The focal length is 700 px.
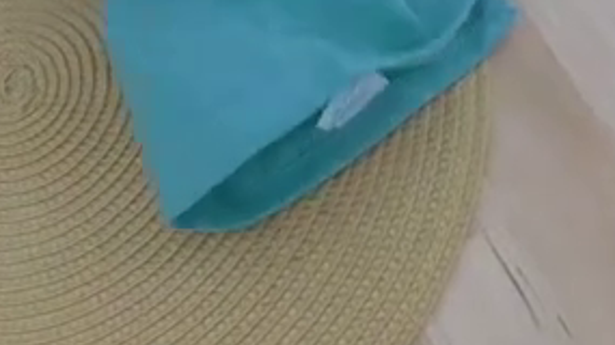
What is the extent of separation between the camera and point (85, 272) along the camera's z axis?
0.818 feet

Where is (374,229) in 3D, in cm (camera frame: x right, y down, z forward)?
(2.3, 2.1, 25.4)

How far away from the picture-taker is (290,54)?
0.816 ft

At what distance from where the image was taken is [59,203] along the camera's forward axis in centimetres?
25.7

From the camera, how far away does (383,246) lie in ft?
0.827

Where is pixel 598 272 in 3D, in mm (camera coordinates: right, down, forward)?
(97, 35, 247)

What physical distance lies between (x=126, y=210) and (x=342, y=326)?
90mm

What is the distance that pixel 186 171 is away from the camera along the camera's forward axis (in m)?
0.239

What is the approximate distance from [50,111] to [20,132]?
0.048ft

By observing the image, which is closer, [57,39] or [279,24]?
[279,24]

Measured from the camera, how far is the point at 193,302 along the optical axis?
0.247m

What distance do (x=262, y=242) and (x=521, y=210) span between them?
0.299 feet

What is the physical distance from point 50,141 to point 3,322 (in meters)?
0.072

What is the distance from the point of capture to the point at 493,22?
0.278 metres

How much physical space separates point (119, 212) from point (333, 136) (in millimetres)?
84

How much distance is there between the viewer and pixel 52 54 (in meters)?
0.276

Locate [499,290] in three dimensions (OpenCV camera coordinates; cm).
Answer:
(6.5, 4.1, 24.6)

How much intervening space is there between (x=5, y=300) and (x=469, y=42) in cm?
19.7

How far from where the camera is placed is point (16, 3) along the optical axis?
0.946ft
